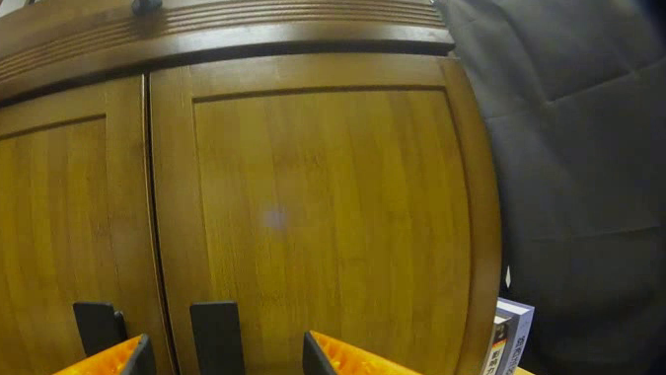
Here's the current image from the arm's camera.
The camera is separated from the point at [394, 118] by 234 millimeters.
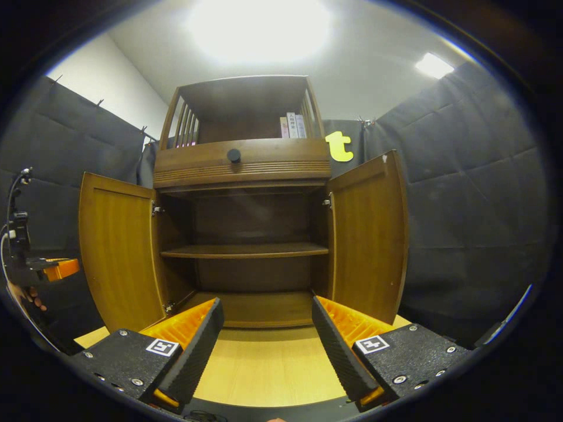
The camera is separated from the point at [161, 291] by 471 millimeters.
